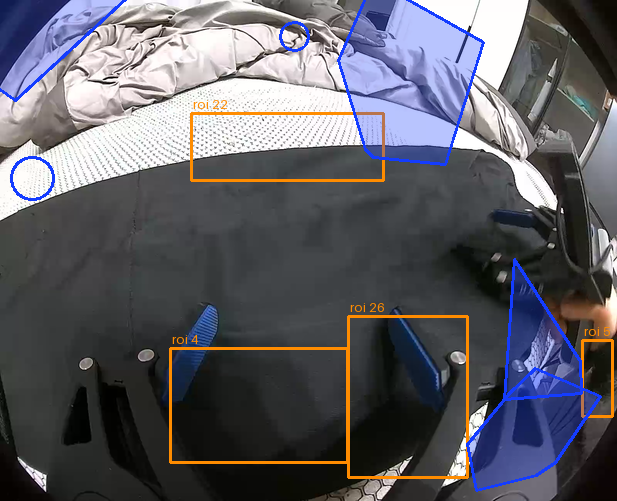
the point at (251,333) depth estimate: 13.4 cm.
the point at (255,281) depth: 14.2 cm.
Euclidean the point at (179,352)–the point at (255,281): 7.2 cm.
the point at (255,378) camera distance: 11.8 cm.
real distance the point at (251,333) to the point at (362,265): 8.5 cm.
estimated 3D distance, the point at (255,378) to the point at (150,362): 6.9 cm.
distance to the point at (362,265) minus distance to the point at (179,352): 8.7 cm.
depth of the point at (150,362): 6.4 cm.
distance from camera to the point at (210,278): 14.0 cm.
